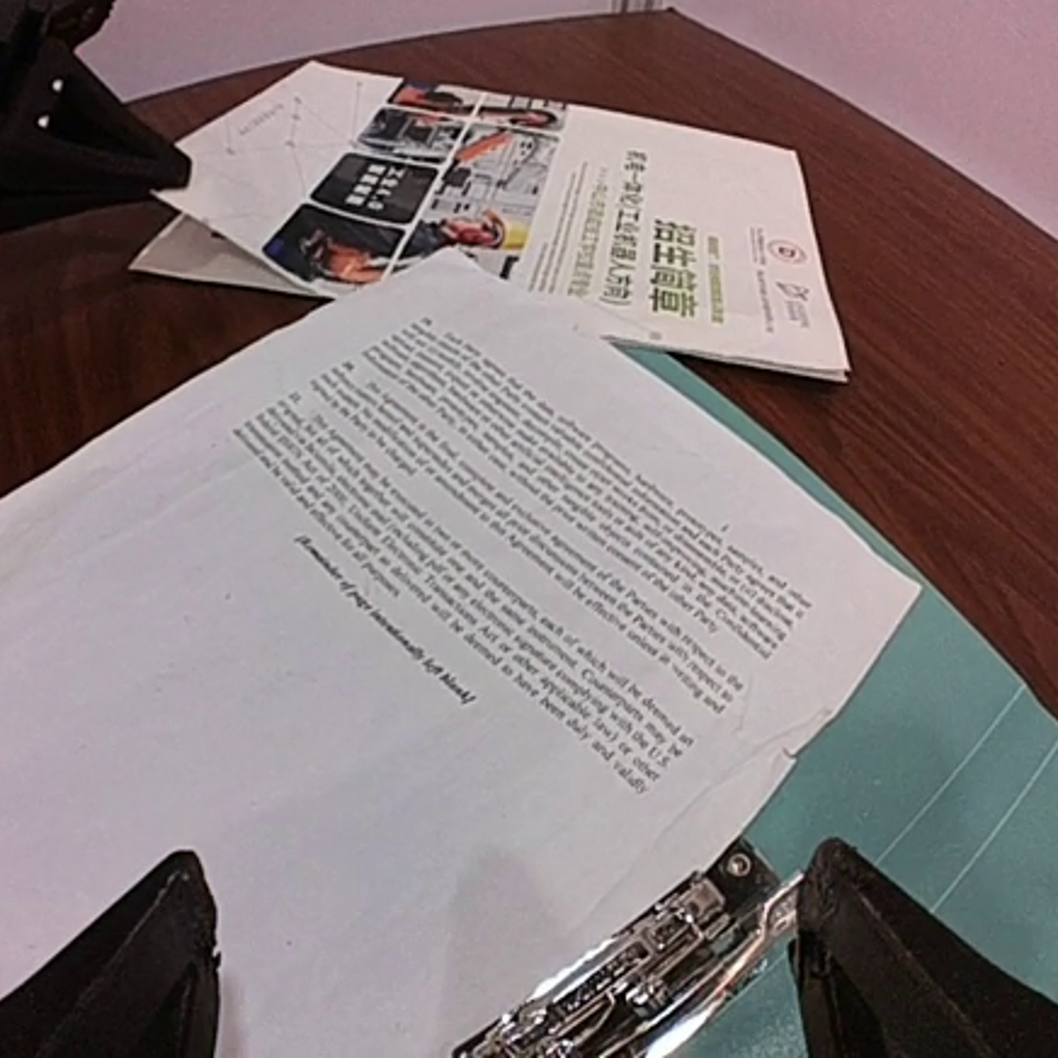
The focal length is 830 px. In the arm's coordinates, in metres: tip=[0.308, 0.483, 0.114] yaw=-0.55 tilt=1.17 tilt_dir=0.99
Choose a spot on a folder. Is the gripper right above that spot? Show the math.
Folder: at (942, 772)
Going straight down, the gripper lands at: (483, 980)
Offset right in the picture ≈ 0.123 m
Offset up in the picture ≈ 0.043 m
Picture right, in the arm's axes = (cos(yaw), sin(yaw)) = (cos(-0.55), sin(-0.55)) = (0.853, -0.523)
Picture up, in the arm's axes = (-sin(yaw), cos(yaw)) = (0.523, 0.853)
Move = offset right × picture right + offset up × picture up = 0.123 × (0.853, -0.523) + 0.043 × (0.523, 0.853) = (0.127, -0.028) m
Target = tip + move = (0.308, 0.483) + (0.127, -0.028) = (0.435, 0.455) m
Distance to move = √(0.127² + (-0.028)²) = 0.130 m
Lined up (within 0.02 m)? 0.130 ≥ 0.02, so no
